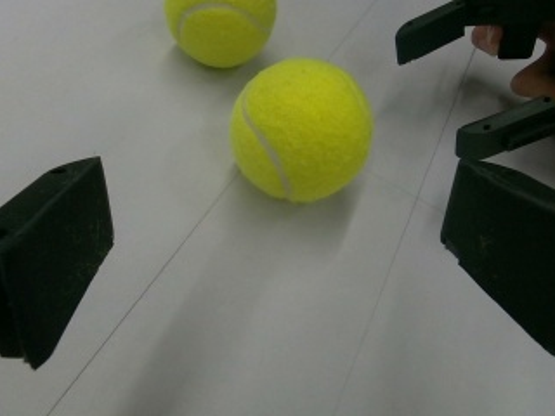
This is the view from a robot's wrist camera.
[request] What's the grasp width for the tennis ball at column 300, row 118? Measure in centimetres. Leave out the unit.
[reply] 6
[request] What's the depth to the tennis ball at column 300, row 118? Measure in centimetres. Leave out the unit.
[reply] 15
